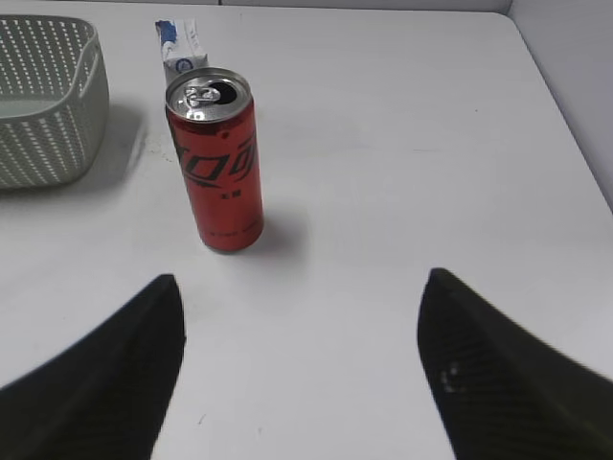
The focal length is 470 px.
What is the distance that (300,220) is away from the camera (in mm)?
404

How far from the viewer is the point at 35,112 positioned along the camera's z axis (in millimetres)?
344

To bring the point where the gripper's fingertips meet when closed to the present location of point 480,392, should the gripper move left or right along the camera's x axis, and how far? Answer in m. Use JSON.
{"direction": "right", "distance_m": 0.033}

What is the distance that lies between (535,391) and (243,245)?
1.051 feet

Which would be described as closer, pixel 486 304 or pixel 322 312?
pixel 486 304

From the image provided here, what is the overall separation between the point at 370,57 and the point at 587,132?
10.07 inches

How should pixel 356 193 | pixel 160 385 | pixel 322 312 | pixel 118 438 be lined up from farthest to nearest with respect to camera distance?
pixel 356 193
pixel 322 312
pixel 160 385
pixel 118 438

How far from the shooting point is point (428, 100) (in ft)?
1.72

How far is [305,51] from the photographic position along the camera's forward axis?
1.926 ft

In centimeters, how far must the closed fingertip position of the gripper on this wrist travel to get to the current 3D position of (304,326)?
22.3

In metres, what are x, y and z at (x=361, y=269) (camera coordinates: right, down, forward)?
(0.042, 0.045, 0.371)

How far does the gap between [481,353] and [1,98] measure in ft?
1.83

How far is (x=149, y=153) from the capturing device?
456 mm

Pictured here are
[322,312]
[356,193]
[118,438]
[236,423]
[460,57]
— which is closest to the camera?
[118,438]

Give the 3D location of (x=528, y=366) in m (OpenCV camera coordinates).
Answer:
(0.036, 0.025, 0.077)

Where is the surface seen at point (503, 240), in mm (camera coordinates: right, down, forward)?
(163, 23, 395)

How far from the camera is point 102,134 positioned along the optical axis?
1.470ft

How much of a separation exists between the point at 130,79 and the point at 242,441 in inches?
16.44

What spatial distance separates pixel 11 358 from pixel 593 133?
54.0 centimetres

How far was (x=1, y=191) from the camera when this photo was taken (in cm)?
41.9

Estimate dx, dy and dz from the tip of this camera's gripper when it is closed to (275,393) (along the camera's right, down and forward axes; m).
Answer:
(-0.020, 0.091, 0.184)

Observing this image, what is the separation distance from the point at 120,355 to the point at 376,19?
2.109 ft

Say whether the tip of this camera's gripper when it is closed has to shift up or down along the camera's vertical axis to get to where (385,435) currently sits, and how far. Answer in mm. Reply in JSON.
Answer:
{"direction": "down", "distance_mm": 111}

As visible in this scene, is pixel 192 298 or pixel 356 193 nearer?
pixel 192 298

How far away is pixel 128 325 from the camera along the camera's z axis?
0.09 metres

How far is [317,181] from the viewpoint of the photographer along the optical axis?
0.44 meters

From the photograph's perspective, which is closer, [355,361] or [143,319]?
[143,319]
